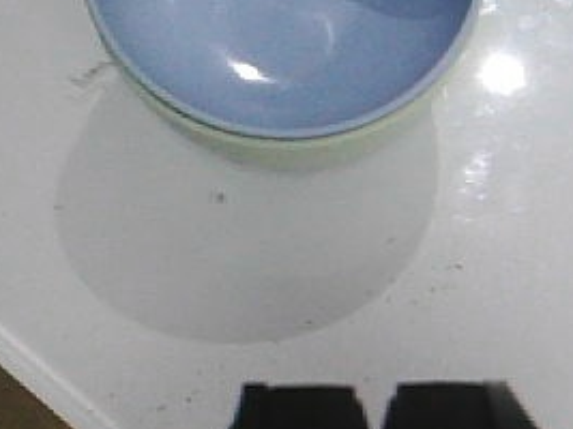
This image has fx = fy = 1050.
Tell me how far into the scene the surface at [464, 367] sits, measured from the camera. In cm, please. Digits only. 36.4
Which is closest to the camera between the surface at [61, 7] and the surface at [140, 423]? surface at [140, 423]
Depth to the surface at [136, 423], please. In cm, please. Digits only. 36.1
